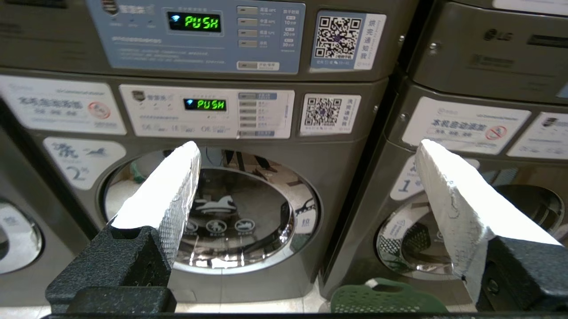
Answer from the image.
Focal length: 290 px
> How far is the laundry basket seen at column 386, row 298 located from the surface at column 255, row 90?
879 millimetres
> Tell me: the surface at column 255, row 90 or the laundry basket seen at column 386, row 298, which is nearer the camera?
the surface at column 255, row 90
> What's the camera depth reading for the surface at column 500, row 137?
556 millimetres
> distance from camera to the surface at column 521, row 75?
462 millimetres
